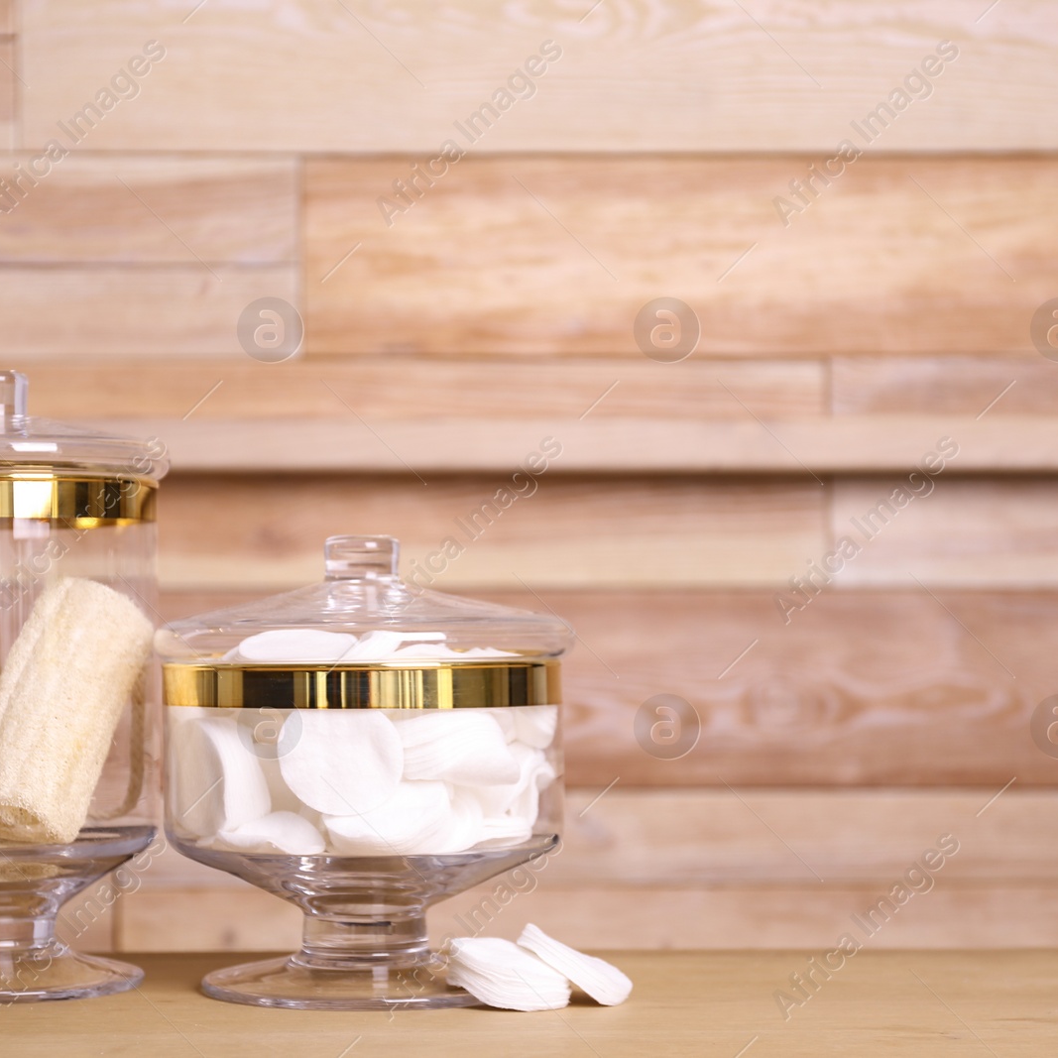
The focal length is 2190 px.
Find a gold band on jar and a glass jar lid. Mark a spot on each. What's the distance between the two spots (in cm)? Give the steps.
Gold band on jar: at (362, 684), depth ≈ 95.5 cm
Glass jar lid: at (362, 645), depth ≈ 96.1 cm
Gap in the image plane ≈ 1.7 cm
Depth gap = 96.1 - 95.5 = 0.6 cm
Distance = sqrt(gap in the image plane^2 + depth gap^2) = sqrt(1.7^2 + 0.6^2) = 1.8 cm
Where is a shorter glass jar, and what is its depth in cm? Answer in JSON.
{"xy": [360, 768], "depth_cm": 94.9}
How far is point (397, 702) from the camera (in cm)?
95.8
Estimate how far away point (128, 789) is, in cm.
103.1
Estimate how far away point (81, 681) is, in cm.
99.5
